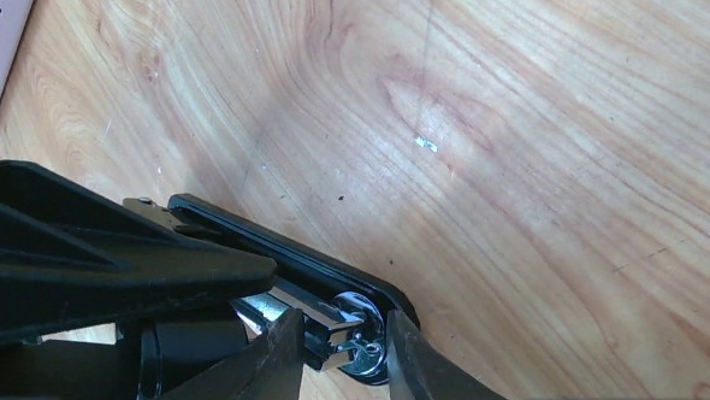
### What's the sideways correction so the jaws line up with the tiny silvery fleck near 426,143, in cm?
Right by 2.6 cm

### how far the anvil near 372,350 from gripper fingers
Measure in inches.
Approximately 0.7 in

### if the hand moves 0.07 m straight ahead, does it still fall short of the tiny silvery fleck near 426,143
No

